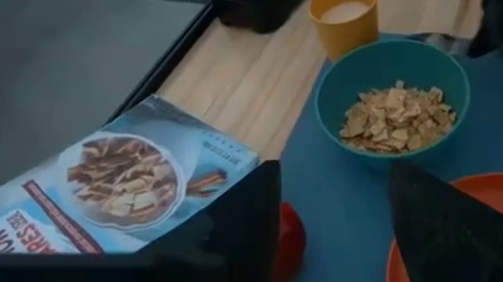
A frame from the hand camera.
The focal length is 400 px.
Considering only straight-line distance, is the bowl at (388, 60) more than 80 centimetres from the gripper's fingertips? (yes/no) no
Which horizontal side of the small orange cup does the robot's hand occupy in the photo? left
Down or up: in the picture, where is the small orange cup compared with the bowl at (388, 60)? up
